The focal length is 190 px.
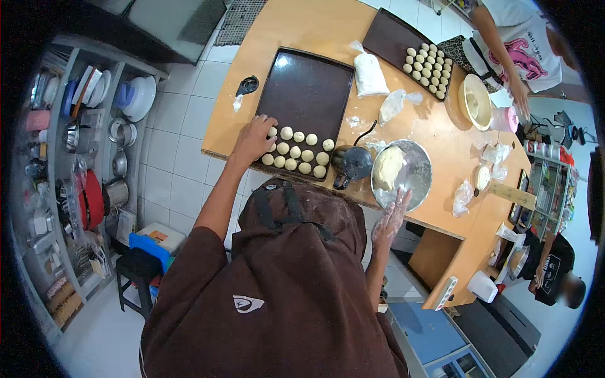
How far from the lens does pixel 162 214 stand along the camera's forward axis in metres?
1.244

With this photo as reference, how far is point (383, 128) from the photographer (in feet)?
1.807

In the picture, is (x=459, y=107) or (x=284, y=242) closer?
(x=284, y=242)

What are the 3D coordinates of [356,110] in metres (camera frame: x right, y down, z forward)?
(0.150, -0.259, 0.533)

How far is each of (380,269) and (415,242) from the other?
109.5 cm

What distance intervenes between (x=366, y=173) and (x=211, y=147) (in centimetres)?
44.7

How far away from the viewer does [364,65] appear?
0.460m

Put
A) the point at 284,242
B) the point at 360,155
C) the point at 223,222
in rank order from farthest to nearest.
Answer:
the point at 360,155, the point at 223,222, the point at 284,242

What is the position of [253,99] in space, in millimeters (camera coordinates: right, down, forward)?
(-154, -278, 495)

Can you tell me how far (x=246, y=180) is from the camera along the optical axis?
128.3cm

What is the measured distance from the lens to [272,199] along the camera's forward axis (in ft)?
1.385

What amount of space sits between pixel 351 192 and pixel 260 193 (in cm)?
28.7

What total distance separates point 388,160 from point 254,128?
35.5cm

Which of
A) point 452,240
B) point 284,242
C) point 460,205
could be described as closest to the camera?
point 284,242

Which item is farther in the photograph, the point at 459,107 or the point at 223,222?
the point at 459,107

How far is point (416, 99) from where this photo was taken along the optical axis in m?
0.534

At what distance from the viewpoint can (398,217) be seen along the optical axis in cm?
44.6

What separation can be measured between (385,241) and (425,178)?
0.273m

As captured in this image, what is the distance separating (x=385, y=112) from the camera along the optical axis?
492 millimetres

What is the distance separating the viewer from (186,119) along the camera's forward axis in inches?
44.18

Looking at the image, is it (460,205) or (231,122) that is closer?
(231,122)

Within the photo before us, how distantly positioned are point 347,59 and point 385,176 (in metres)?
0.384

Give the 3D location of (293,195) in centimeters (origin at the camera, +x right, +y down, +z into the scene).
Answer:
(-3.2, -0.1, 44.2)
